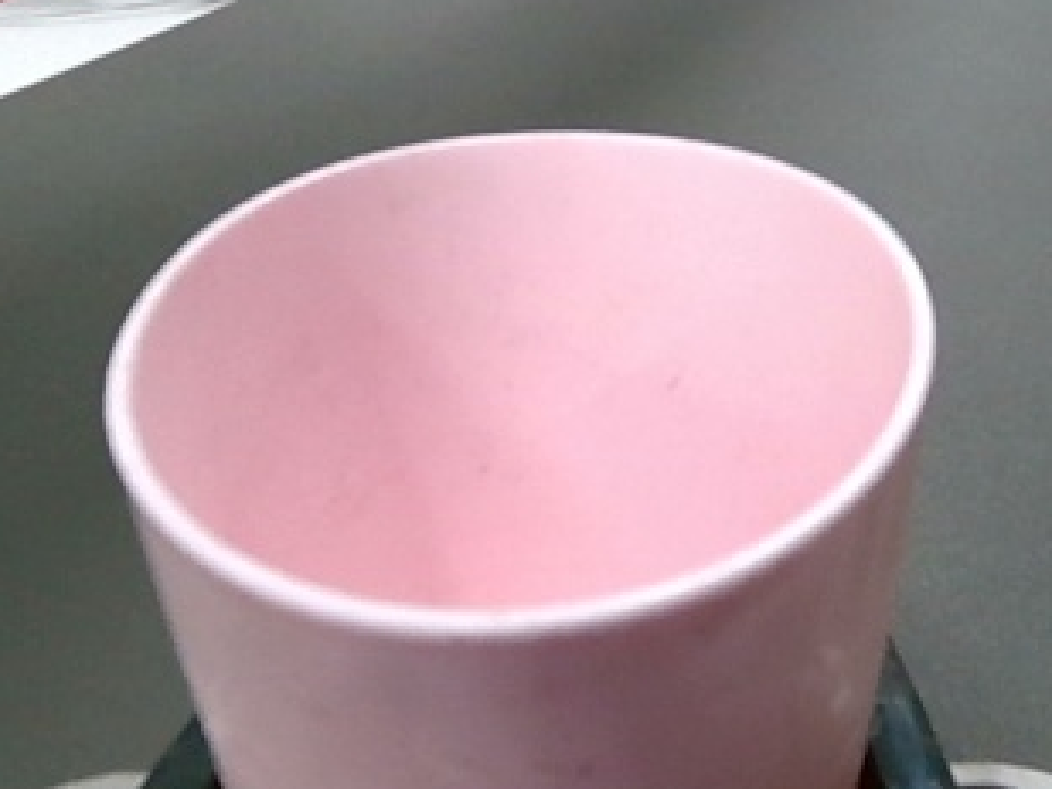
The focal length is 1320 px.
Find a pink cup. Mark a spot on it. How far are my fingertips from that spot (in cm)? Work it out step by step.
Where the fingertips would meet: at (578, 754), depth: about 16.4 cm
Pink cup: at (508, 430), depth: about 15.1 cm
Forward = object depth - fingertip depth = 15.1 - 16.4 = -1.3 cm
Right of the fingertips: about -0.7 cm
Down from the fingertips: about -4.2 cm
Distance = sqrt(forward^2 + right^2 + down^2) = sqrt((-1.3)^2 + (-0.7)^2 + (-4.2)^2) = 4.5 cm
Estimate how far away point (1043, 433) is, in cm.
24.5
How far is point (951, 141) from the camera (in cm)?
38.9
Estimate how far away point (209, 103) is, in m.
0.42
